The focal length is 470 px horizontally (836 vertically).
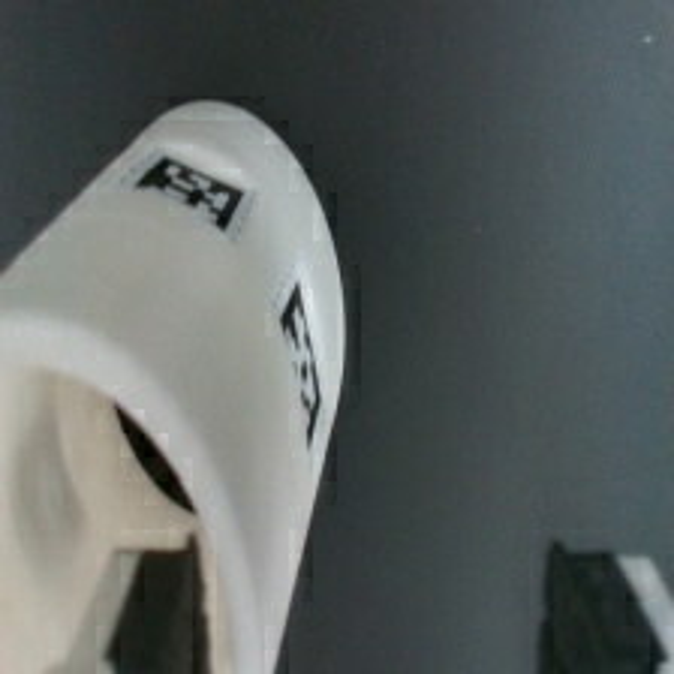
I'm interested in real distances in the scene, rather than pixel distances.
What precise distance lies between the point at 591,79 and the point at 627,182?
0.078 ft

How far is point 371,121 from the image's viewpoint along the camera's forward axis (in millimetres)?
158

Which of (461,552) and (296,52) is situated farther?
(461,552)

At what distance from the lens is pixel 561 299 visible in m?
0.168

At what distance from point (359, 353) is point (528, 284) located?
0.198ft

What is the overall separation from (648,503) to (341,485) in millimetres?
116

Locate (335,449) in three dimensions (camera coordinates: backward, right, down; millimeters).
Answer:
(-175, -2, 25)

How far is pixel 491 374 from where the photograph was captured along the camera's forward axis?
0.171 meters

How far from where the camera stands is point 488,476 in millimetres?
177

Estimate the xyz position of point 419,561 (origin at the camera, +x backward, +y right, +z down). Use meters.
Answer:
(-0.182, 0.030, 0.049)

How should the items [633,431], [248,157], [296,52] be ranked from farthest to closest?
[633,431]
[296,52]
[248,157]

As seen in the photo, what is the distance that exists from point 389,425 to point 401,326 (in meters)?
0.021

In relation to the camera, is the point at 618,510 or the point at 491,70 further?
the point at 618,510

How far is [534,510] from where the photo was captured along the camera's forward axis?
179mm

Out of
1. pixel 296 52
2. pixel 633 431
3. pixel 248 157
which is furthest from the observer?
pixel 633 431

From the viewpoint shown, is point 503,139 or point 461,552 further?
point 461,552

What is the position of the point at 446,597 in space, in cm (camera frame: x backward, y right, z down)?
(-18.4, 4.1, 5.8)

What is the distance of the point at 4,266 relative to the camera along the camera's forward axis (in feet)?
0.536

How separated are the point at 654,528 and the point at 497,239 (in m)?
0.090

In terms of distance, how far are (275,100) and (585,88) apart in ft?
0.336

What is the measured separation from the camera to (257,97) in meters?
0.157

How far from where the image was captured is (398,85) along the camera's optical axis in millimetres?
157

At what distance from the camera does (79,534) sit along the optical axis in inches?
5.12
